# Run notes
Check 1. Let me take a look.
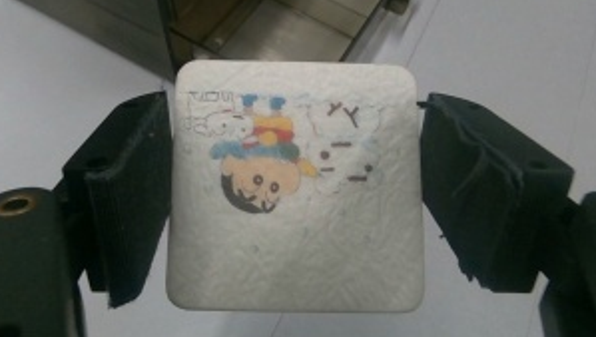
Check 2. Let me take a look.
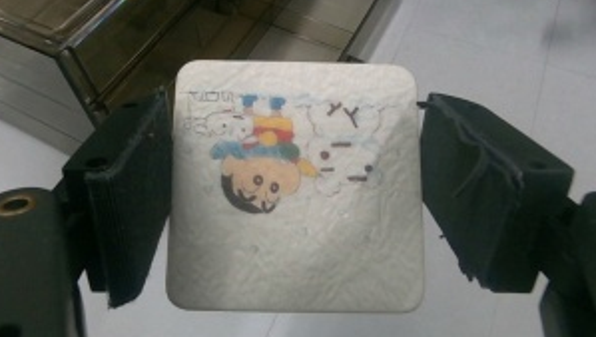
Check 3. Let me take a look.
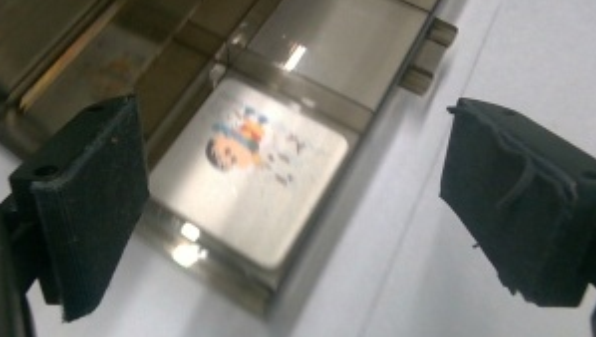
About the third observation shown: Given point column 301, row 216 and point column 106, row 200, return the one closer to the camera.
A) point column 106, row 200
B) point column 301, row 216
A
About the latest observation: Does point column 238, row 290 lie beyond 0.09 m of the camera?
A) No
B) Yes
B
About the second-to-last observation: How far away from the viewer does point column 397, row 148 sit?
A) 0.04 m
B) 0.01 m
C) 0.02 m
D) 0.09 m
D
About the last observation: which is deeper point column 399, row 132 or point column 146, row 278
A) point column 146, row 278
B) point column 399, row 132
B
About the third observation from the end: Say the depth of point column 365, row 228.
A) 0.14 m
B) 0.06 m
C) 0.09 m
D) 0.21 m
C
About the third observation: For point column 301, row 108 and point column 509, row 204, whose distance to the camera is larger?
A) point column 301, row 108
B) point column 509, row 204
A
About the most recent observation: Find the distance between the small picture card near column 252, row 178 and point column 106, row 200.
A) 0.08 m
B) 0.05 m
A
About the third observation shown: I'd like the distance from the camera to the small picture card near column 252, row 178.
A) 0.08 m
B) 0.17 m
B
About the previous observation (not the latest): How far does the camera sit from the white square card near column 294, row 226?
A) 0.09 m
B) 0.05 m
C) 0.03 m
A
